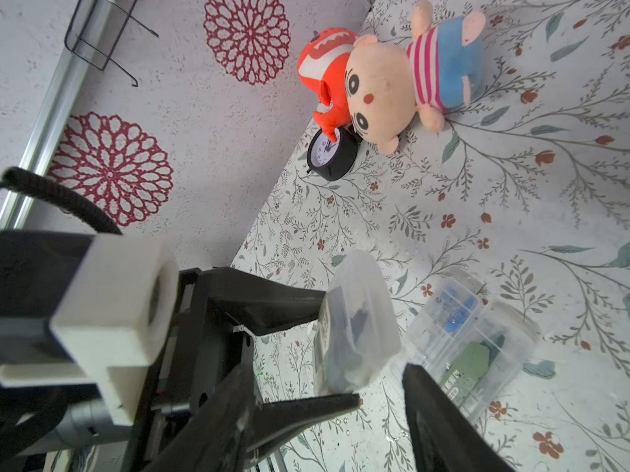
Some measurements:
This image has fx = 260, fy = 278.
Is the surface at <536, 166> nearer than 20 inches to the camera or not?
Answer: Yes
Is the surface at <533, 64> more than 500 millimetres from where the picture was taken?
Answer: No
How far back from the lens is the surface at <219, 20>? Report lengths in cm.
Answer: 49.8
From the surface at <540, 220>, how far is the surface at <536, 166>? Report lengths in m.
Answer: 0.054
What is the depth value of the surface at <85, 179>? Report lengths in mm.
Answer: 520
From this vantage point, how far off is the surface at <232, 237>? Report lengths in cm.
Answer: 72.3
